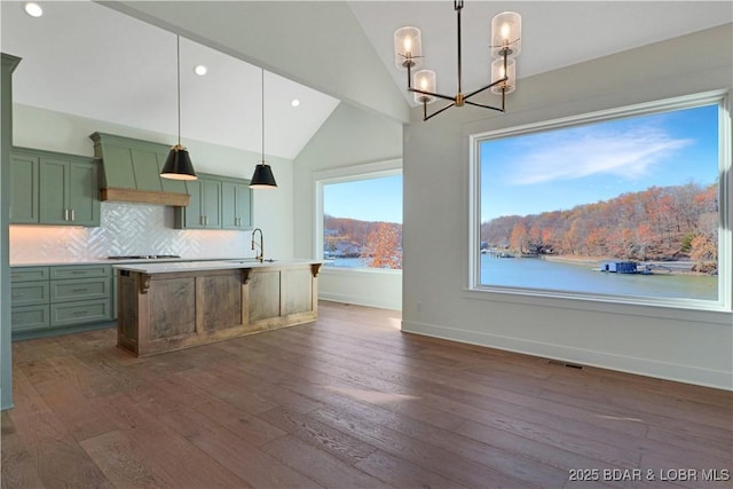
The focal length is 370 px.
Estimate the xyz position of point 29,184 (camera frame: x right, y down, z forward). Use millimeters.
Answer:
(-4161, -735, 4598)

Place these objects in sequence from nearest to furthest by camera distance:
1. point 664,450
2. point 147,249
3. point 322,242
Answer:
point 664,450 → point 147,249 → point 322,242

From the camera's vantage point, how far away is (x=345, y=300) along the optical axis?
714 centimetres

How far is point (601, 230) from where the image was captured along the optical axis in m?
3.68

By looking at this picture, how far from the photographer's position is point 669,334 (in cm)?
321

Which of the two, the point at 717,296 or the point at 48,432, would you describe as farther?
the point at 717,296

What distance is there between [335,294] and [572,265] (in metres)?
4.51

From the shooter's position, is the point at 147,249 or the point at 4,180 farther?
the point at 147,249

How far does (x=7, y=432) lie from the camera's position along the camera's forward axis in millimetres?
2299

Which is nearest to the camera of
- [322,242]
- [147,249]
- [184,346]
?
[184,346]

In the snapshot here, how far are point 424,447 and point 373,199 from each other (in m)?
5.05

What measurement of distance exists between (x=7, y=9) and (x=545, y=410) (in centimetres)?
626

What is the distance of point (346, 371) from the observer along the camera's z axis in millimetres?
3398

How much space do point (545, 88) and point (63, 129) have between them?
6197mm

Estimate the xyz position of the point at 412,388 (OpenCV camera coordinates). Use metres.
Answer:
(0.37, 1.16, 3.00)

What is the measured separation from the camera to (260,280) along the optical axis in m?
4.91

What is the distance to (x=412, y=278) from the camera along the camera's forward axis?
479cm

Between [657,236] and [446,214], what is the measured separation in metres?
2.04

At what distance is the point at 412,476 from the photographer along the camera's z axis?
6.23 ft

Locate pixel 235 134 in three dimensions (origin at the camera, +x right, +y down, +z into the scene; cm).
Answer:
(-244, -205, 694)

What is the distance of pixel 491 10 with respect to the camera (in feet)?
11.6

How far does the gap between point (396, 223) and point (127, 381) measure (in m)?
4.49

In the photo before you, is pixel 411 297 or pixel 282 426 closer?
pixel 282 426
